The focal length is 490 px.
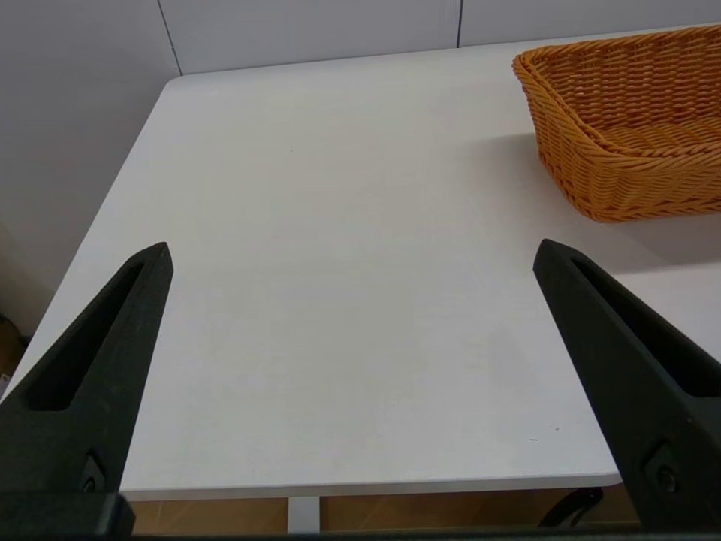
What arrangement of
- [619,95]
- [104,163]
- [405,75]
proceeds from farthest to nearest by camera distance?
1. [104,163]
2. [405,75]
3. [619,95]

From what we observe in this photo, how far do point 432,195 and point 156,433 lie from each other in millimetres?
309

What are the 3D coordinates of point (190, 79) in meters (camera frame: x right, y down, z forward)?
(-0.238, -0.267, 0.661)

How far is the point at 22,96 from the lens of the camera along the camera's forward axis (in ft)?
2.20

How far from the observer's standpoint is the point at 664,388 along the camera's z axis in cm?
7.9

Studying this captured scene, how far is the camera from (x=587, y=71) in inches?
18.51

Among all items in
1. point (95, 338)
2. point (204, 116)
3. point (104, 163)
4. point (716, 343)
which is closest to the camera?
point (95, 338)

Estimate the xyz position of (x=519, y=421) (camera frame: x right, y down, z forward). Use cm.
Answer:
(9.7, 9.3, 30.4)

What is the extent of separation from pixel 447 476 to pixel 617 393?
0.696 feet

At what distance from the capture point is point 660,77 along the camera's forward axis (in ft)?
1.58

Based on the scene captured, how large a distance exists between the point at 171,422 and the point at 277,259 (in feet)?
0.52

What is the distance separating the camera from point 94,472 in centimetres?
7.2

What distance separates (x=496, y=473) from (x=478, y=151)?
331 millimetres

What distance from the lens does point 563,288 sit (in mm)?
113

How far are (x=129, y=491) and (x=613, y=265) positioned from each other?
380mm

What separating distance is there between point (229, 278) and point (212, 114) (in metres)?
0.28

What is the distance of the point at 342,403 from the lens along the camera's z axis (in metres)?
0.31

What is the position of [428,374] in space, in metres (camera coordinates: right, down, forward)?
(0.045, 0.070, 0.328)

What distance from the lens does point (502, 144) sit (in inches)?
20.26

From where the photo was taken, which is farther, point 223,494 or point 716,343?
point 716,343

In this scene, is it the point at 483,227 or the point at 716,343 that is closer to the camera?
the point at 716,343

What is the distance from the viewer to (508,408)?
310 millimetres
